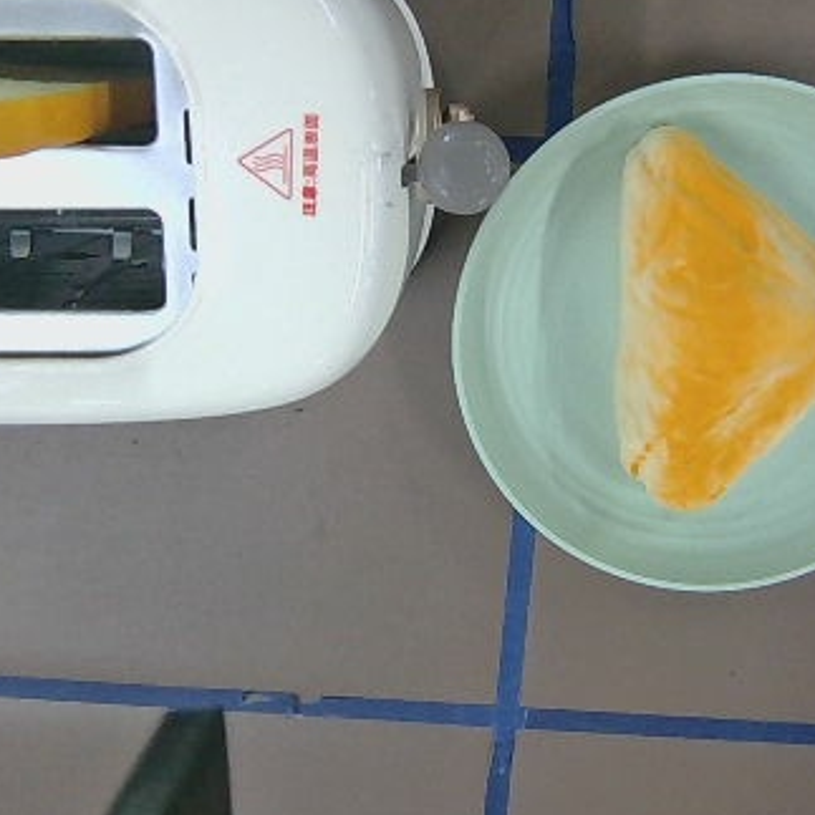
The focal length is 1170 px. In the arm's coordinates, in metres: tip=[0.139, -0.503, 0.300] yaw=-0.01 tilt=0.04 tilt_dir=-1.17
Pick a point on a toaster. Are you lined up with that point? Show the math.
Toaster: at (195, 263)
Where the gripper would land: (514, 348)
Gap right in the picture: about -0.084 m
Gap up in the picture: about 0.050 m
Picture right, in the arm's axes = (cos(yaw), sin(yaw)) = (cos(-0.01), sin(-0.01)) = (1.000, -0.010)
Picture up, in the arm's axes = (-sin(yaw), cos(yaw)) = (0.010, 1.000)
Move = gap right * picture right + gap up * picture up = -0.084 * (1.000, -0.010) + 0.050 * (0.010, 1.000) = (-0.084, 0.051) m
Goal = tip + move = (0.139, -0.503) + (-0.084, 0.051) = (0.055, -0.452) m
Length of the move = sqrt((-0.084)^2 + 0.051^2) = 0.098 m
Lined up (within 0.02 m)? 0.098 >= 0.02, so no
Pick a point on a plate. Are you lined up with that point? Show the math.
Plate: at (538, 301)
Where the gripper would land: (514, 348)
Gap right in the picture: about 0.010 m
Gap up in the picture: about 0.018 m
Picture right, in the arm's axes = (cos(yaw), sin(yaw)) = (cos(-0.01), sin(-0.01)) = (1.000, -0.010)
Picture up, in the arm's axes = (-sin(yaw), cos(yaw)) = (0.010, 1.000)
Move = gap right * picture right + gap up * picture up = 0.010 * (1.000, -0.010) + 0.018 * (0.010, 1.000) = (0.010, 0.018) m
Goal = tip + move = (0.139, -0.503) + (0.010, 0.018) = (0.149, -0.485) m
Length of the move = sqrt(0.010^2 + 0.018^2) = 0.021 m
Lined up (within 0.02 m)? 0.021 >= 0.02, so no
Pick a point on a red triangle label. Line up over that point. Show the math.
Red triangle label: at (268, 162)
Where the gripper would land: (514, 348)
Gap right in the picture: about -0.064 m
Gap up in the picture: about 0.075 m
Picture right, in the arm's axes = (cos(yaw), sin(yaw)) = (cos(-0.01), sin(-0.01)) = (1.000, -0.010)
Picture up, in the arm's axes = (-sin(yaw), cos(yaw)) = (0.010, 1.000)
Move = gap right * picture right + gap up * picture up = -0.064 * (1.000, -0.010) + 0.075 * (0.010, 1.000) = (-0.063, 0.076) m
Goal = tip + move = (0.139, -0.503) + (-0.063, 0.076) = (0.076, -0.427) m
Length of the move = sqrt((-0.063)^2 + 0.076^2) = 0.099 m
Lined up to begin with (within 0.02 m)? 0.099 >= 0.02, so no
